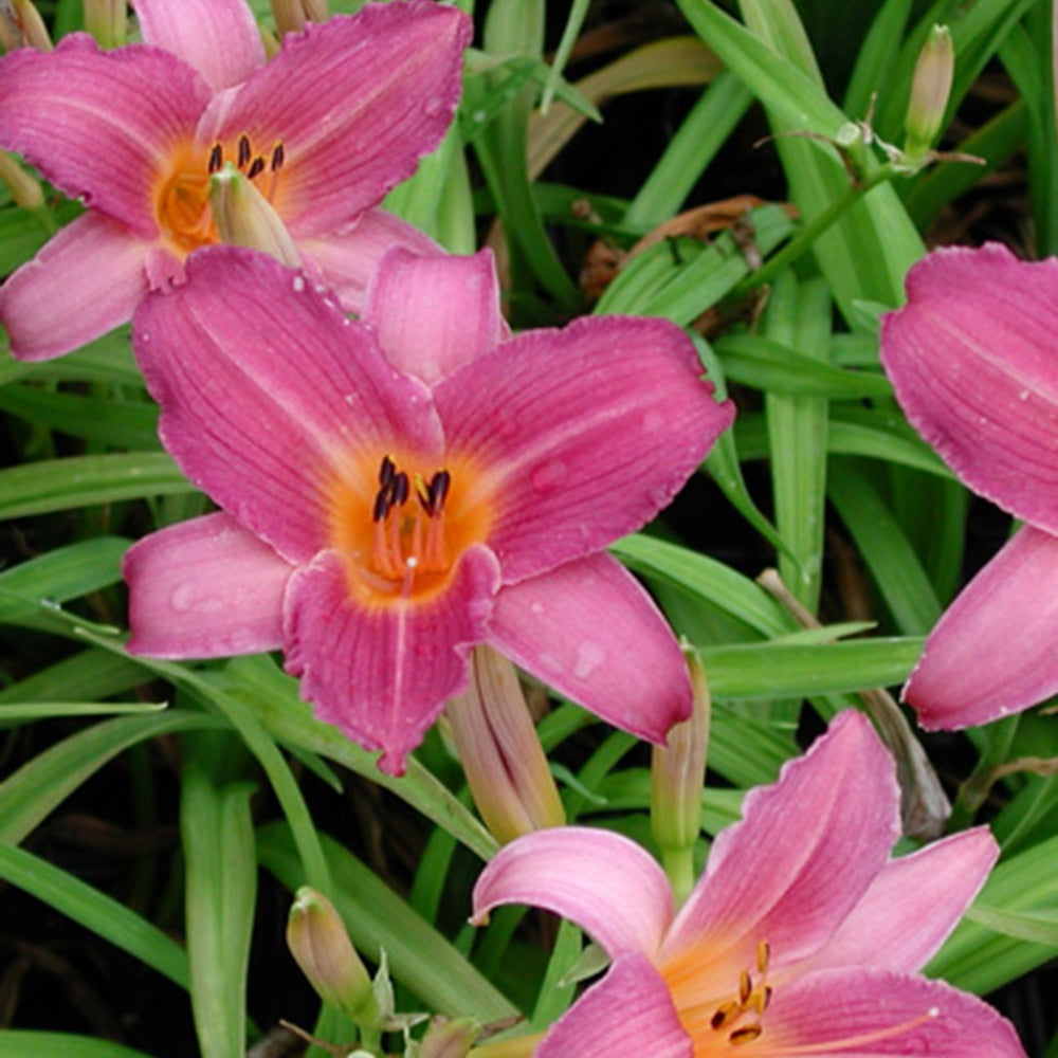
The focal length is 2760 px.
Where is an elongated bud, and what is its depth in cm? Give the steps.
Pixel: (680, 784)
Endpoints: (676, 896), (693, 651)
Apparent size = sqrt((693 - 676)^2 + (896 - 651)^2) = 246 px
Physical size ≈ 5.0 cm
Depth = focal length * physical size / apparent size = 2760 * 5.0 / 246 = 56.1 cm
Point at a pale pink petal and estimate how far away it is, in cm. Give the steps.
Pixel: (273, 395)
Endpoints: (178, 289), (370, 503)
Apparent size = sqrt((370 - 178)^2 + (503 - 289)^2) = 288 px
Physical size ≈ 5.9 cm
Depth = focal length * physical size / apparent size = 2760 * 5.9 / 288 = 56.5 cm
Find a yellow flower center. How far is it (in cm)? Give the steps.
Pixel: (195, 188)
Endpoints: (159, 225), (280, 141)
Apparent size = sqrt((280 - 159)^2 + (225 - 141)^2) = 147 px
Physical size ≈ 3.4 cm
Depth = focal length * physical size / apparent size = 2760 * 3.4 / 147 = 63.8 cm
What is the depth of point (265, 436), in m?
0.566
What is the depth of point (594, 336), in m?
0.558
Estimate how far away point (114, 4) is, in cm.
66.1
